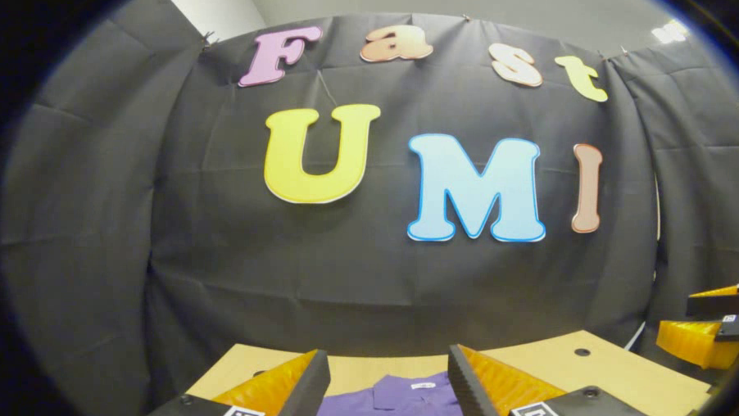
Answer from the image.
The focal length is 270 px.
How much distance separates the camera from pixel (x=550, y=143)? About 646 mm.
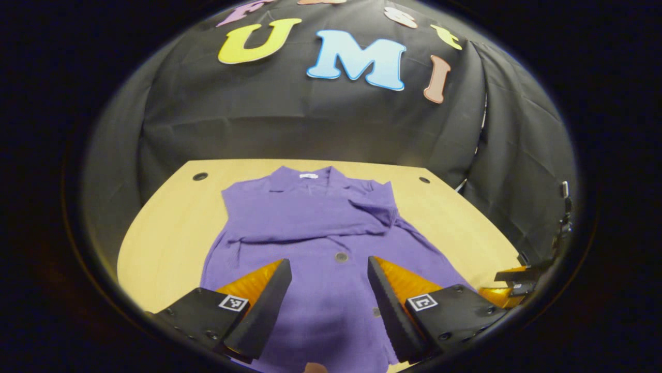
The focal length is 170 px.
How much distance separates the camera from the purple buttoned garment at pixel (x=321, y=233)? About 301 mm.
